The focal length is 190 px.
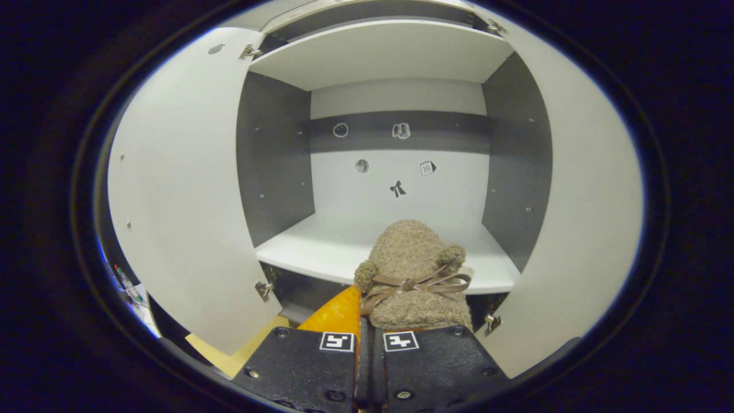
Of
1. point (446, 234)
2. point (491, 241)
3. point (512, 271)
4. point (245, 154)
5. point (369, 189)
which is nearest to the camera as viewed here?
point (512, 271)

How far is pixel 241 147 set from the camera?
0.253 meters

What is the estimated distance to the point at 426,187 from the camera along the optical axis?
0.472 metres

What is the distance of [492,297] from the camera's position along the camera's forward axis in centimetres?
24.1

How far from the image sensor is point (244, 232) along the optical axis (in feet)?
0.926

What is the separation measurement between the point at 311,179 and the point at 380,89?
36.5 centimetres

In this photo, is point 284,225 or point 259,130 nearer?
point 259,130

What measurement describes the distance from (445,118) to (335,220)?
1.443ft

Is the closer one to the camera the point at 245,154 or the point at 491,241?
the point at 245,154

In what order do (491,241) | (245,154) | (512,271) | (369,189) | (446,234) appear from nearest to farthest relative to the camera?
(512,271), (245,154), (491,241), (446,234), (369,189)

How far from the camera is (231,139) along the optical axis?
0.736ft

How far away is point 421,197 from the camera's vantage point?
485 millimetres

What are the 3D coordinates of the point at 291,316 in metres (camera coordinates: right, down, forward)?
(-0.195, 0.304, 0.363)

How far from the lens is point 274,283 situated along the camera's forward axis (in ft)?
1.185

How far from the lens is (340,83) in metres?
0.403

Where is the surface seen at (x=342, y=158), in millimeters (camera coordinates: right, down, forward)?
(-71, -167, 496)

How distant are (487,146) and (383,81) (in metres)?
0.351

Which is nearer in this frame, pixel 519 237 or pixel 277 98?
pixel 519 237

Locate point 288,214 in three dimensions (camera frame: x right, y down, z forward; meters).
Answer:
(-0.199, 0.010, 0.432)

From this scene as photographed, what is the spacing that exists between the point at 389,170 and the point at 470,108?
0.309 meters

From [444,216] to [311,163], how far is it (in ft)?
1.390

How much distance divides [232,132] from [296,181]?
242 mm

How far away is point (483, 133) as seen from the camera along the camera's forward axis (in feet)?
1.222
